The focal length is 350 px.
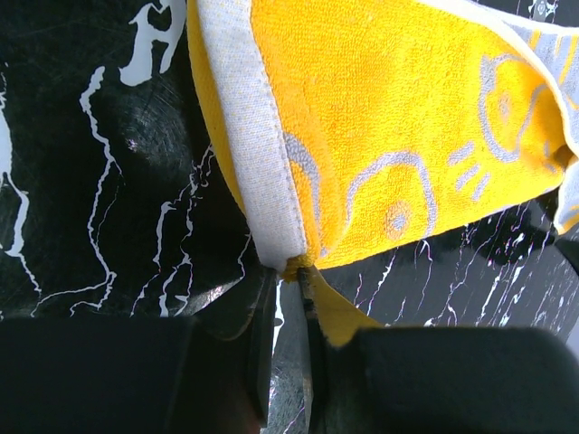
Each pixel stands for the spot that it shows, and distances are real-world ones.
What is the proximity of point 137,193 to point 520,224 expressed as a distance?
337 millimetres

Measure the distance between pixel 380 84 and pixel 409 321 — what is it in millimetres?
167

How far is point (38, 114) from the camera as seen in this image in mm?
91

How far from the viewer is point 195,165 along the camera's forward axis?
0.121 m

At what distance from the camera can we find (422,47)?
16.6 centimetres

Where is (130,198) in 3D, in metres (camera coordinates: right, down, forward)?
(-0.051, -0.007, 0.111)

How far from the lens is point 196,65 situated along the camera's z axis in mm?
108

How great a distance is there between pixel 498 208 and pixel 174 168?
0.223 meters

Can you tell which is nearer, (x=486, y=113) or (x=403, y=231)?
(x=403, y=231)

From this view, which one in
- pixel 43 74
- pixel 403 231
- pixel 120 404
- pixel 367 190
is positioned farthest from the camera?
pixel 403 231

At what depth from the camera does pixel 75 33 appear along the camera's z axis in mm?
91

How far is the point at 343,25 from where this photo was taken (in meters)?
0.137

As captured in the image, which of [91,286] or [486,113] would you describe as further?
[486,113]

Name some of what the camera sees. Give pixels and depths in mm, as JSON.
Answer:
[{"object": "towel", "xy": [389, 136], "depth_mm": 166}]

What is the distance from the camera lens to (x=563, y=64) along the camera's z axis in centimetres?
26.4

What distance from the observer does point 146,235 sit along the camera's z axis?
0.117 metres

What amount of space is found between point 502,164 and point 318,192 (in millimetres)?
159

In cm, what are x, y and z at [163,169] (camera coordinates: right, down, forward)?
(-4.2, -1.7, 11.5)
